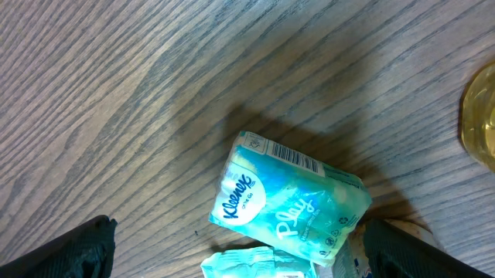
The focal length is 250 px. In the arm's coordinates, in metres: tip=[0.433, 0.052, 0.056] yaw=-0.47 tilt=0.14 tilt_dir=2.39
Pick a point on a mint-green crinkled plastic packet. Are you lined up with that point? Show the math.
Mint-green crinkled plastic packet: at (291, 201)
Where the gripper would land: (254, 181)
Offset right in the image ≈ 0.019 m
Offset up in the image ≈ -0.011 m
Image right, in the arm's axes = (cos(yaw), sin(yaw)) = (cos(-0.47), sin(-0.47)) = (0.892, -0.453)
Image up, in the arm's axes = (-sin(yaw), cos(yaw)) = (0.453, 0.892)
Move = offset right × image right + offset up × image up = 0.019 × (0.892, -0.453) + (-0.011) × (0.453, 0.892) = (0.012, -0.018) m
Goal = tip + move = (0.433, 0.052) + (0.012, -0.018) = (0.445, 0.034) m
Length of the move = √(0.012² + (-0.018)²) = 0.022 m
Lined up (within 0.02 m)? 0.022 ≥ 0.02, so no
